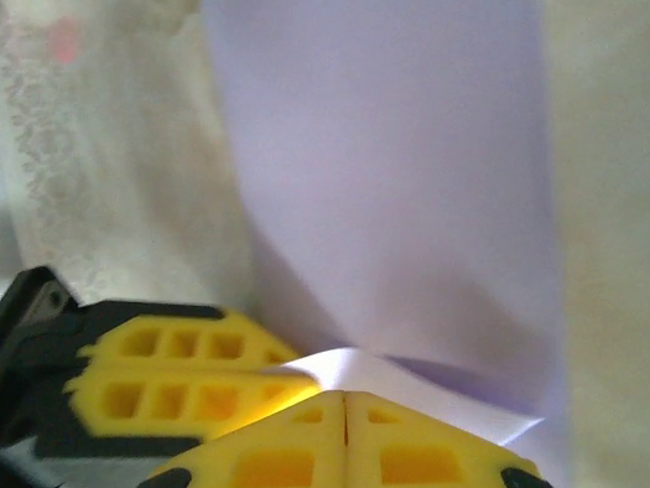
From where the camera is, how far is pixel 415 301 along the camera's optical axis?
0.110 metres

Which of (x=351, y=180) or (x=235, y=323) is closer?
(x=351, y=180)

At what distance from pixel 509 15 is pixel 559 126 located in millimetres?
20

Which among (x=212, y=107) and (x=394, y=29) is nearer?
(x=394, y=29)

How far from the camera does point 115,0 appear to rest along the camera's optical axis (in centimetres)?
19.9

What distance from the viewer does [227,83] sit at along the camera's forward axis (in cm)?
14.9

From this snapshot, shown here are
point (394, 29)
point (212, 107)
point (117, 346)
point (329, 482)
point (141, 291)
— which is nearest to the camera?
point (329, 482)

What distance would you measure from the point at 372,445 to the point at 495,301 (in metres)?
0.039

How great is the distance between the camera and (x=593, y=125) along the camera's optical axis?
0.072 m

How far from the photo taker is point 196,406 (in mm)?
126

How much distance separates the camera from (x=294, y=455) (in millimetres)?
72

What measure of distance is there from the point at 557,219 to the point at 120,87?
0.200 meters

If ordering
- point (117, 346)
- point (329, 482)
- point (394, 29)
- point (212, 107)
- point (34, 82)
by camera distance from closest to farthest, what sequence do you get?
point (329, 482) → point (394, 29) → point (117, 346) → point (212, 107) → point (34, 82)

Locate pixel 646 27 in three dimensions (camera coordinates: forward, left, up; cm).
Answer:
(6.4, -4.4, 3.0)

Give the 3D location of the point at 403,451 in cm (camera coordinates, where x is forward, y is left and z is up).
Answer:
(7.1, -1.1, -3.0)

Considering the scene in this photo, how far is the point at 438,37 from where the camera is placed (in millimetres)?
89

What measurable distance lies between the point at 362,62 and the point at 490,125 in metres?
0.034

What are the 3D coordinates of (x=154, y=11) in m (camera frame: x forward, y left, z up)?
(0.175, 0.062, 0.084)

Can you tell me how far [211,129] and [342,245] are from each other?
0.226ft

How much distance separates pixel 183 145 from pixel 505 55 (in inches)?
5.15

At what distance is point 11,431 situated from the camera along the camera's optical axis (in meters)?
0.121

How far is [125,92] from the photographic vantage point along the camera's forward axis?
214 millimetres

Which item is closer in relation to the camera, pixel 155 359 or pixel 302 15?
pixel 302 15
